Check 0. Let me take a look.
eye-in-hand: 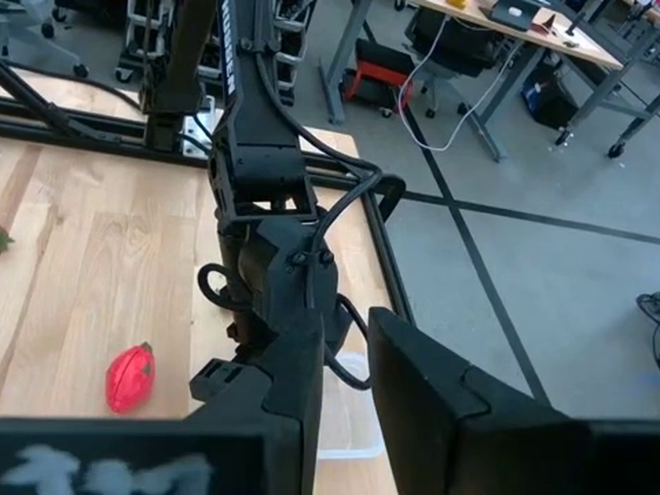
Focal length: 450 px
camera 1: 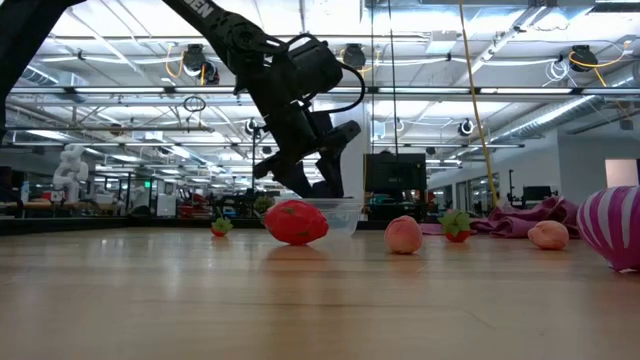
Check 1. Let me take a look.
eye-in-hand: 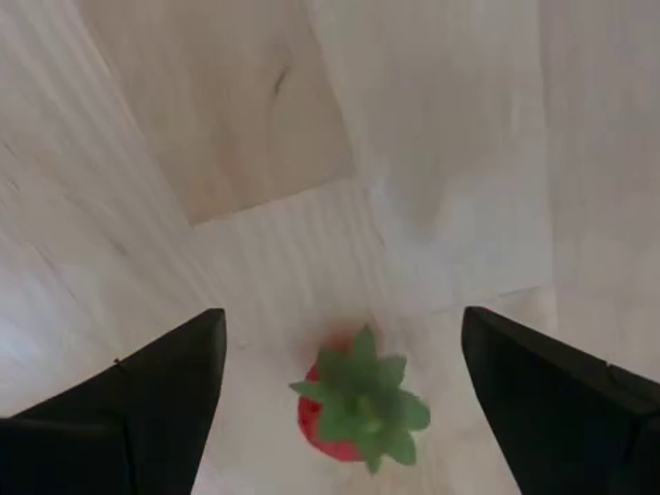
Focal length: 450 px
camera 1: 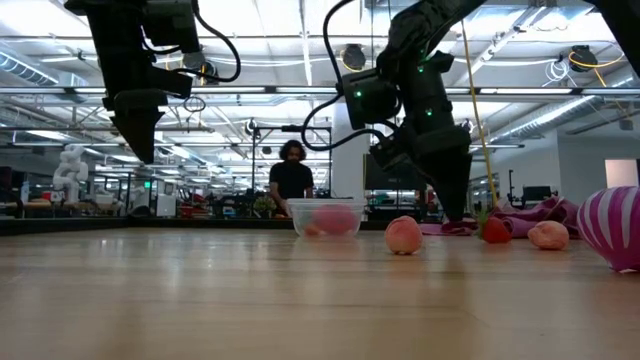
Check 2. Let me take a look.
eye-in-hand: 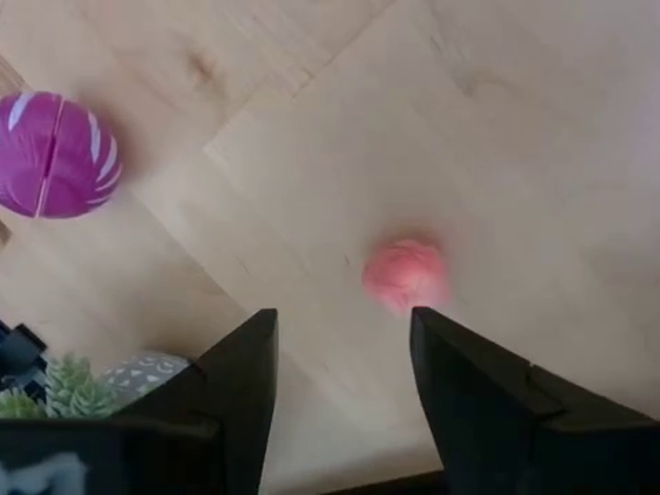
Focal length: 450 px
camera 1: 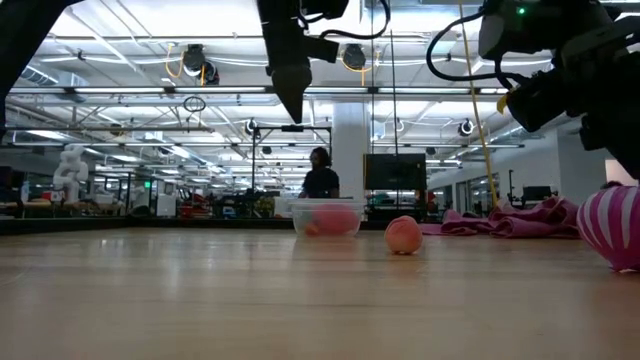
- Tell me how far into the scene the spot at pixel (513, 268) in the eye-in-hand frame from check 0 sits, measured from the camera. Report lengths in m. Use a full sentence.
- The spot at pixel (513, 268) in the eye-in-hand frame from check 0 appears at a camera distance of 2.402 meters.
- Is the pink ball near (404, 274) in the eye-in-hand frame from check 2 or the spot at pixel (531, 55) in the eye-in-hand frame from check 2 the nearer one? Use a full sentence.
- In the comparison between the pink ball near (404, 274) in the eye-in-hand frame from check 2 and the spot at pixel (531, 55) in the eye-in-hand frame from check 2, the closer to the camera is the spot at pixel (531, 55) in the eye-in-hand frame from check 2.
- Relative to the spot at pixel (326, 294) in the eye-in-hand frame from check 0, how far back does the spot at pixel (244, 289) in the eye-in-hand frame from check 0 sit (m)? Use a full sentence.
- The extra depth of the spot at pixel (244, 289) in the eye-in-hand frame from check 0 over the spot at pixel (326, 294) in the eye-in-hand frame from check 0 is 0.051 meters.
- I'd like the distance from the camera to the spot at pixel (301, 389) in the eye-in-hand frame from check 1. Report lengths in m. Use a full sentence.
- The estimated depth of the spot at pixel (301, 389) in the eye-in-hand frame from check 1 from the camera is 0.148 meters.
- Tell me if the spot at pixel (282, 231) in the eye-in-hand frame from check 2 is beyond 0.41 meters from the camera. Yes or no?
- No
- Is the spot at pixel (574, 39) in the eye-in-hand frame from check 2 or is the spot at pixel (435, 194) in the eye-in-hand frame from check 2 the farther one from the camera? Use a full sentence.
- Measured from the camera, the farther of the spot at pixel (574, 39) in the eye-in-hand frame from check 2 and the spot at pixel (435, 194) in the eye-in-hand frame from check 2 is the spot at pixel (435, 194) in the eye-in-hand frame from check 2.
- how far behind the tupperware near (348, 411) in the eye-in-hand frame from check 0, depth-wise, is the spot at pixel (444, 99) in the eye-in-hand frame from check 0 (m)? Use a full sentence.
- The range offset of the spot at pixel (444, 99) in the eye-in-hand frame from check 0 beyond the tupperware near (348, 411) in the eye-in-hand frame from check 0 is 2.983 meters.
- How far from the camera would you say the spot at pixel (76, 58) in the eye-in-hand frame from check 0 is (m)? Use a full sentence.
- The range from the camera to the spot at pixel (76, 58) in the eye-in-hand frame from check 0 is 2.146 meters.
